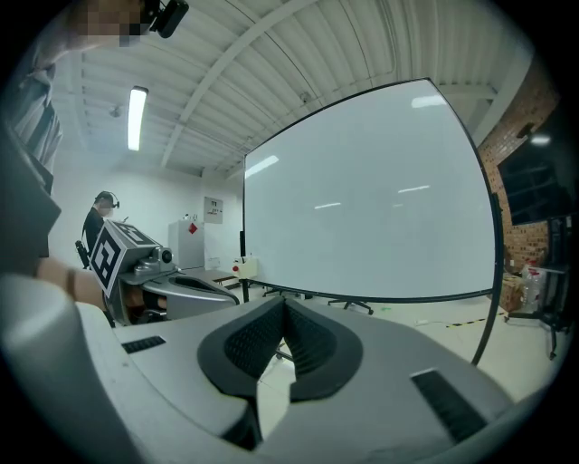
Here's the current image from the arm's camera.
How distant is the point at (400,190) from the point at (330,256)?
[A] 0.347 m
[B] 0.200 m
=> [A]
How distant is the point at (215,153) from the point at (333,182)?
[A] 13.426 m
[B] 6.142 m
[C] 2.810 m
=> [C]
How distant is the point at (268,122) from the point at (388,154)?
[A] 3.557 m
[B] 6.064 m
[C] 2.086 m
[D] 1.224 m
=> [C]
